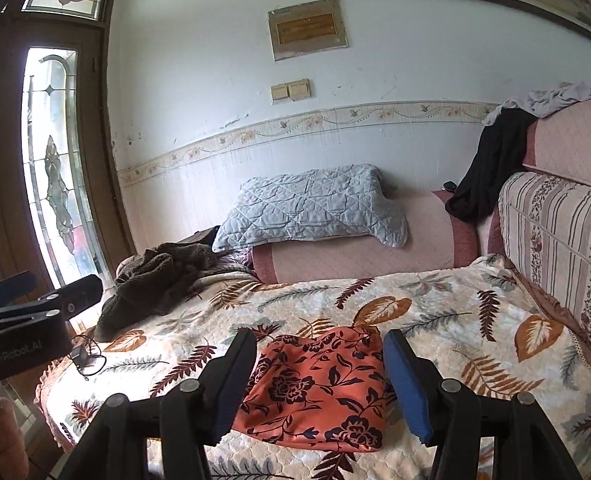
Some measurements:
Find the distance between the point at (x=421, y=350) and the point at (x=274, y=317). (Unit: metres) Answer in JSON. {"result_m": 0.391}
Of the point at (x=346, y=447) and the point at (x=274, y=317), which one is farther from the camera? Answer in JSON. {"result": "point at (x=274, y=317)"}
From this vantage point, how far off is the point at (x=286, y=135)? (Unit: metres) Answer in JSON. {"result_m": 1.107}
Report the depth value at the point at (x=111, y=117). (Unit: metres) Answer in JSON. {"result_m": 1.180}
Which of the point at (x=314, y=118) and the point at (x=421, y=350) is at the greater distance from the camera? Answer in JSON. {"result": "point at (x=314, y=118)"}
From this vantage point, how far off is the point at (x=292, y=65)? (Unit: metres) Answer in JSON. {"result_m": 1.003}
